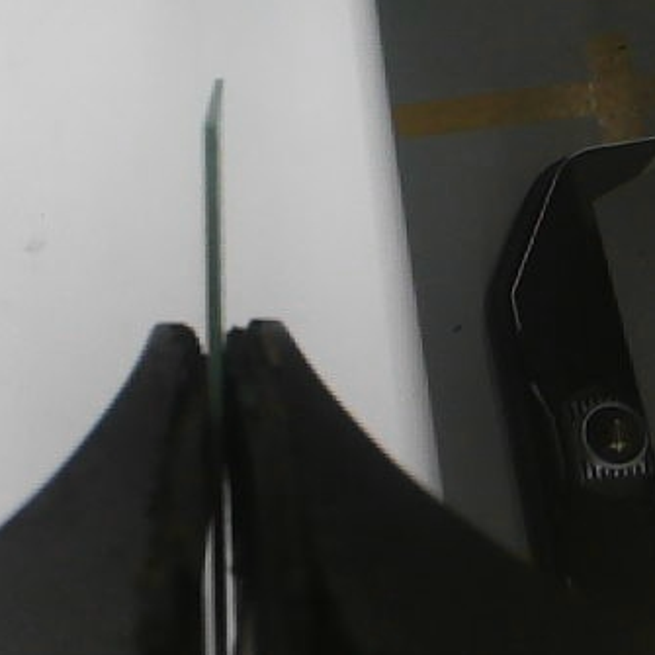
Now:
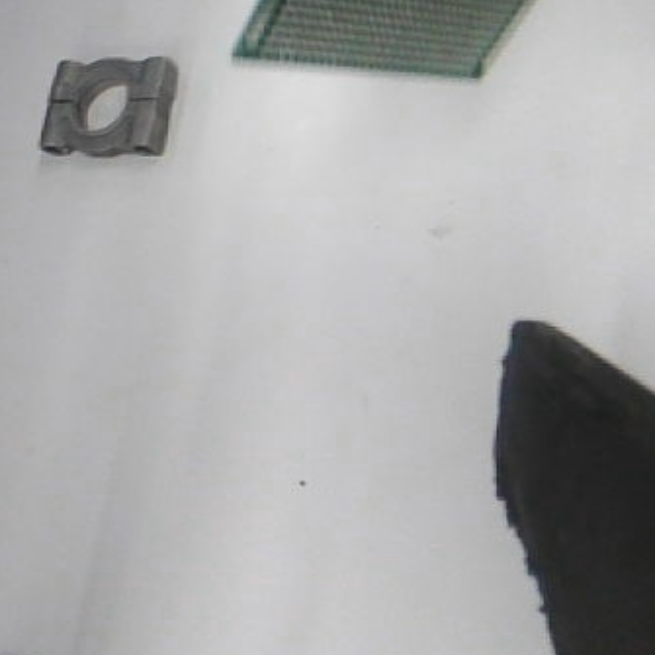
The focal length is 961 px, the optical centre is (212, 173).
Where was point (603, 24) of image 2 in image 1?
[171, 22]
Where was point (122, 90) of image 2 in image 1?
out of view
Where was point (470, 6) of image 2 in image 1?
moved
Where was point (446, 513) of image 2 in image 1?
hidden
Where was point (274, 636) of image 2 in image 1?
out of view
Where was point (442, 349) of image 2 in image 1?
[46, 372]
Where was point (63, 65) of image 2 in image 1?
out of view
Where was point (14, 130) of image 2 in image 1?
out of view
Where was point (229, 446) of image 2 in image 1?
out of view
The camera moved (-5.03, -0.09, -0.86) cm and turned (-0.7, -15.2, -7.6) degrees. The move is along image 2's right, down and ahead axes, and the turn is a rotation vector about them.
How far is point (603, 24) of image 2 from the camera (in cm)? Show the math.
Match in image 1: (171, 22)
Lens distortion: small
With the camera's turn undone = (171, 22) rotated by (0.7, 15.2, 7.6) degrees = (451, 19)
Shift in x = 451 - 603 = -152 px
Pixels from centre = 451 - 212 = 239 px
Depth = (focal length * move right - pixels from centre * move ahead) / shift = (961 * (-5.03) - 239 * (-0.86)) / (-152) = (-4833.83 - (-205.54)) / (-152) = -4628.29 / (-152) = 30.4 cm
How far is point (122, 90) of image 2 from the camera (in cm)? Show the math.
Match in image 1: out of view, so can't triangulate
Depth ≈ 38.0 cm
